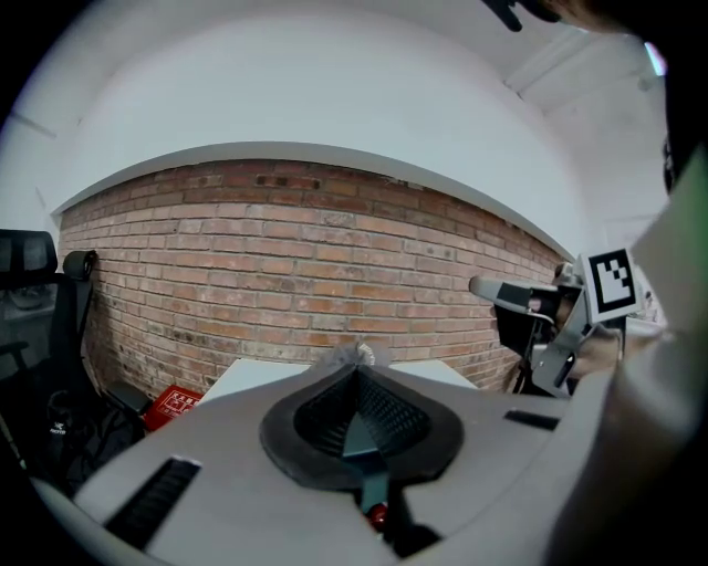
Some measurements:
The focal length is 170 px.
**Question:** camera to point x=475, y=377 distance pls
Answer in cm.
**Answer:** approx. 71.1 cm

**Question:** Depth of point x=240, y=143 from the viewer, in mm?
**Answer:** approx. 340 mm

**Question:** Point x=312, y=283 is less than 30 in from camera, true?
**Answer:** yes

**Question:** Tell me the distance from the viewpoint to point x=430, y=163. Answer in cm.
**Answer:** approx. 43.3 cm

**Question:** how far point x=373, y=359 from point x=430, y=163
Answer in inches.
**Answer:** approx. 24.8 in

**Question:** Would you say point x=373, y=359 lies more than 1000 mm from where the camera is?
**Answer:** no

